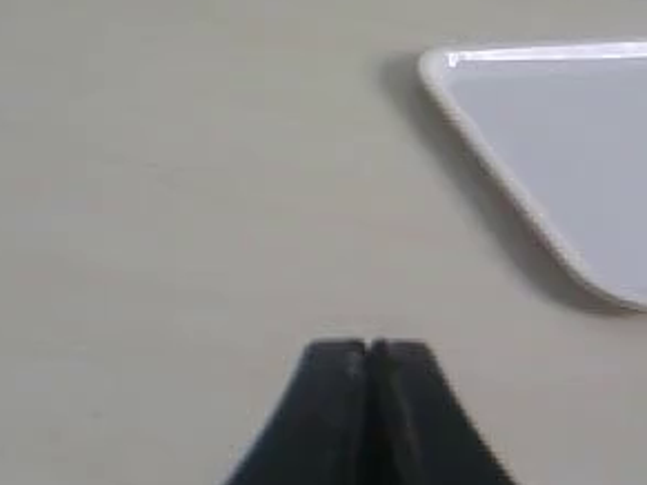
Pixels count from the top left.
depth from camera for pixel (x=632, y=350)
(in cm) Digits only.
40.6
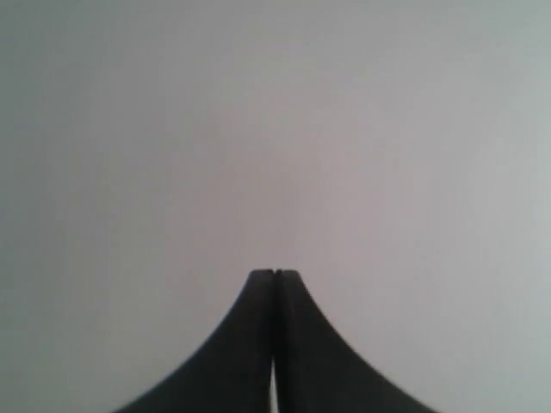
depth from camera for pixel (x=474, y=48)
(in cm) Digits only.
36.7
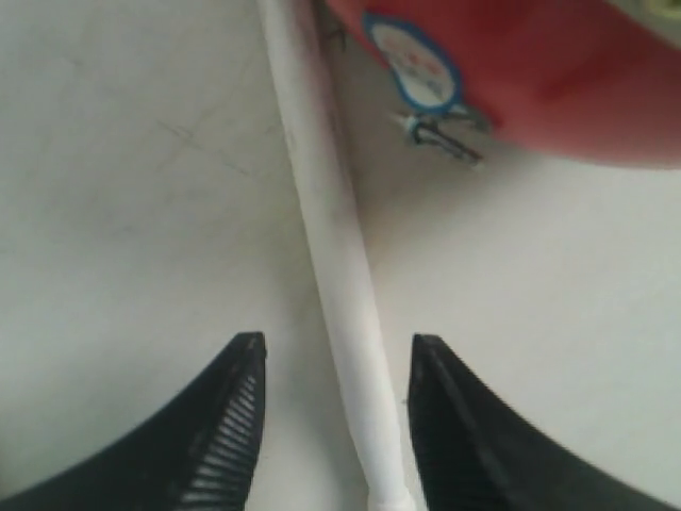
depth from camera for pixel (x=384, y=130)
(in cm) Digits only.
14.1
